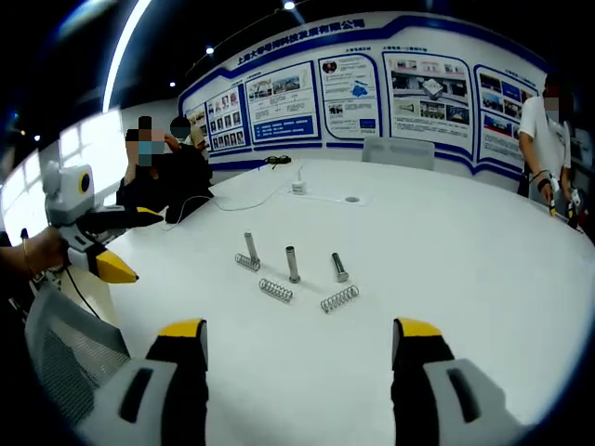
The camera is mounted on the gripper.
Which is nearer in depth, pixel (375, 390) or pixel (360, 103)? pixel (375, 390)
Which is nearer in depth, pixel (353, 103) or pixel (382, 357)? pixel (382, 357)
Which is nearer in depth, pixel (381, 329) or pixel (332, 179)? pixel (381, 329)
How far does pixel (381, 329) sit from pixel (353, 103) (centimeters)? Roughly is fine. 226
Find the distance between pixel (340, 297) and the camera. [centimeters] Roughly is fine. 24
